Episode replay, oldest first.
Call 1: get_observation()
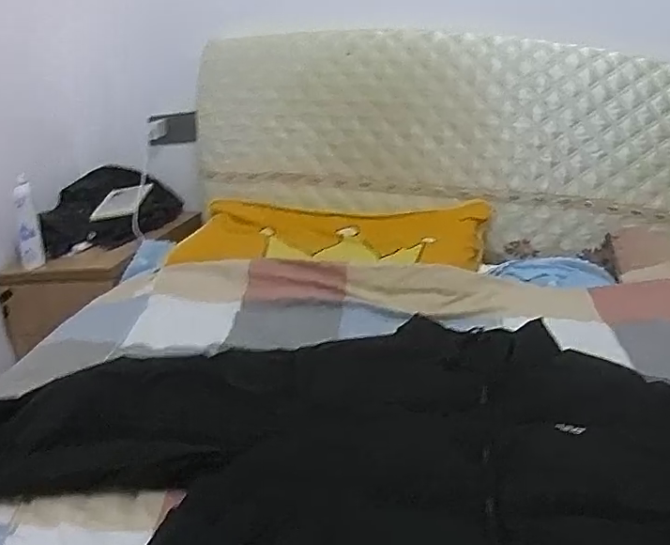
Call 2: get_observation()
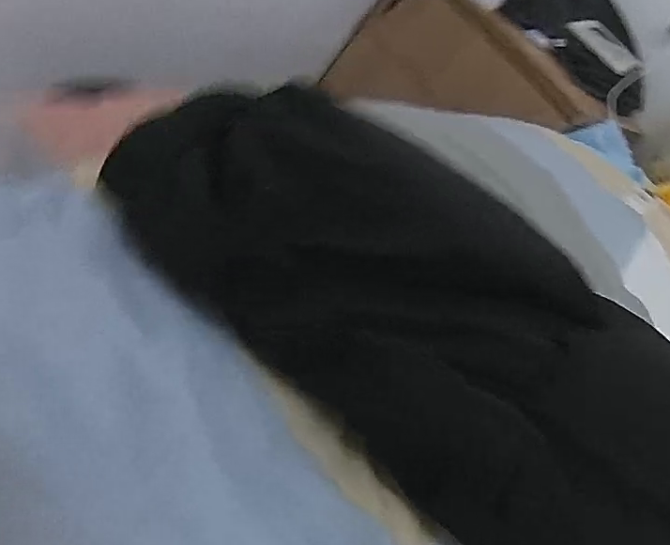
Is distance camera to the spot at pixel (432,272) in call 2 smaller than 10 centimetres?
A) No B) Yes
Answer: A
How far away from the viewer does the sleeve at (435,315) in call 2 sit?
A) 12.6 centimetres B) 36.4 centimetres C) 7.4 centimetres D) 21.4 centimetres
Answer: D
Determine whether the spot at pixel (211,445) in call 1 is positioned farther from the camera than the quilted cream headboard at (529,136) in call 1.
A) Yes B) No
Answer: B
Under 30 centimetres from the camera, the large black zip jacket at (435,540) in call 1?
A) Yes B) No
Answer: B
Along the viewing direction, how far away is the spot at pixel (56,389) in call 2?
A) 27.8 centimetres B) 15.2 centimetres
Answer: B
